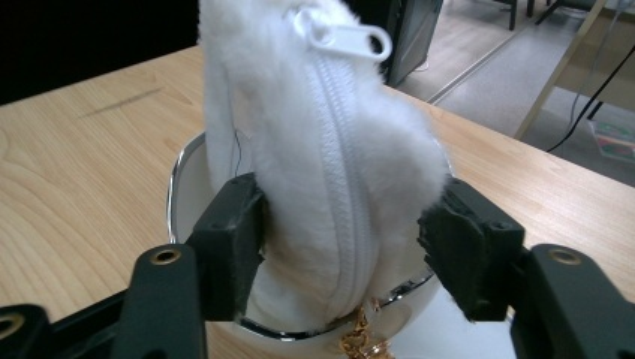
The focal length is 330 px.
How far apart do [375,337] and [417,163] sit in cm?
5.7

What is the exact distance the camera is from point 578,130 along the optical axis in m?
1.522

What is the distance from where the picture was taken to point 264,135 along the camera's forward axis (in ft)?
0.223

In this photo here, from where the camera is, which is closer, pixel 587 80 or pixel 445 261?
pixel 445 261

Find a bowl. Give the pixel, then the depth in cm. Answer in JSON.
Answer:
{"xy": [180, 186], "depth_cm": 15.6}

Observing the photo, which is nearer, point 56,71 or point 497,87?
point 56,71

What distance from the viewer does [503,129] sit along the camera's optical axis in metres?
1.532

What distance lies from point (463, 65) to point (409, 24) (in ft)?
2.663

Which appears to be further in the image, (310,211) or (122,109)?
(122,109)

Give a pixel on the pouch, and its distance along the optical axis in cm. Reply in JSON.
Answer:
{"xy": [330, 150], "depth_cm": 7.2}

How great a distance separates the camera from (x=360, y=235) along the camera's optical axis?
0.080 meters

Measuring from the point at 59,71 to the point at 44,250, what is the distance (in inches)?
25.85

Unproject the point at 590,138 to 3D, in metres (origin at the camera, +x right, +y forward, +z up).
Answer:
(1.262, 1.487, 0.188)

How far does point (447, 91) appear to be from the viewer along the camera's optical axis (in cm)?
174.9

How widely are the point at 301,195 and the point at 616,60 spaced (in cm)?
138.5

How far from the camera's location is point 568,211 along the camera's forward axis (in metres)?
0.268

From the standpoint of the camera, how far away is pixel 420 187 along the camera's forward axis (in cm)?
7.4

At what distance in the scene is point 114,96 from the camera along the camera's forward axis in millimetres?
352

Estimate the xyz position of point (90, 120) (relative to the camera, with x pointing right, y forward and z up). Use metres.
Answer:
(-0.223, 0.318, 0.058)
